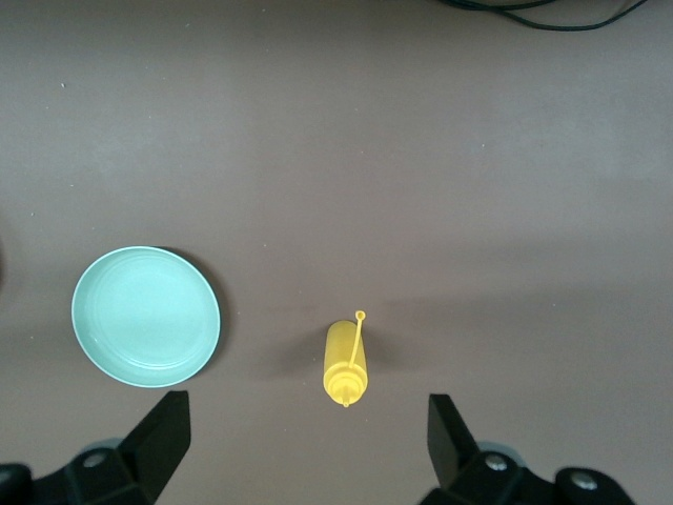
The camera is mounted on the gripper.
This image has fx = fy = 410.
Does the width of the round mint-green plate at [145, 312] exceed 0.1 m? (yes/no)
Yes

